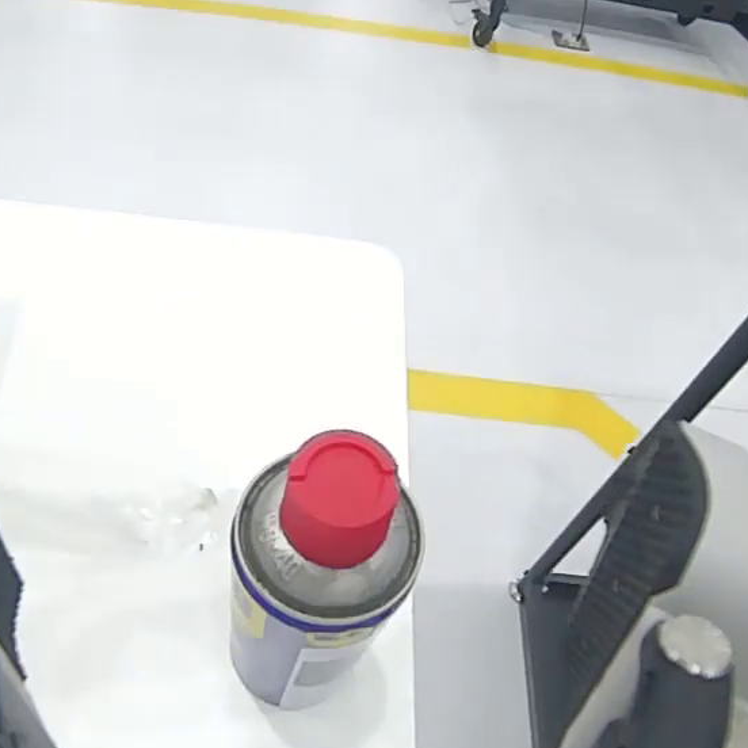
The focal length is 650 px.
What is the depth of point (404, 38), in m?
2.103
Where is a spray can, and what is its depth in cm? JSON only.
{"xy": [329, 531], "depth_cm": 18.6}
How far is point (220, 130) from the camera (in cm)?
173.5
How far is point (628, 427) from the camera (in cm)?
129.2
